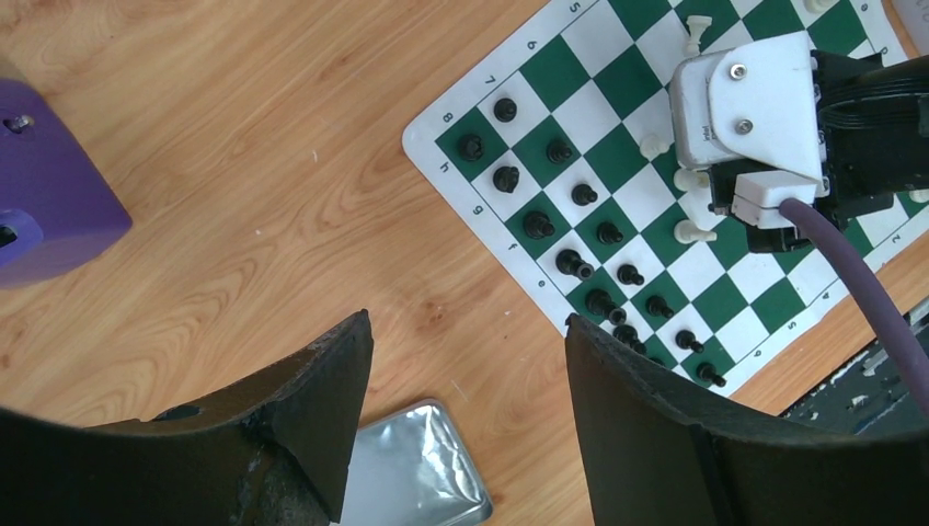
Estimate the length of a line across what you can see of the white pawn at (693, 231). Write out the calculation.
Real span ≈ 2.6 cm
Opposite edges: (674, 231), (712, 231)
Span in pixels = 712 - 674 = 38 px
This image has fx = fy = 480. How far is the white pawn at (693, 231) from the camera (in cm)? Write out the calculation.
Distance = focal length * real span / span in pixels = 480 * 2.6 / 38 = 32.8 cm
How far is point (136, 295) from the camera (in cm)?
31.6
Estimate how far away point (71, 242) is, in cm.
26.3
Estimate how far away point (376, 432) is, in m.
0.358
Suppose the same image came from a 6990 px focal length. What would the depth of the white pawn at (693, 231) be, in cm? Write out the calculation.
Distance = focal length * real span / span in pixels = 6990 * 2.6 / 38 = 478.3 cm
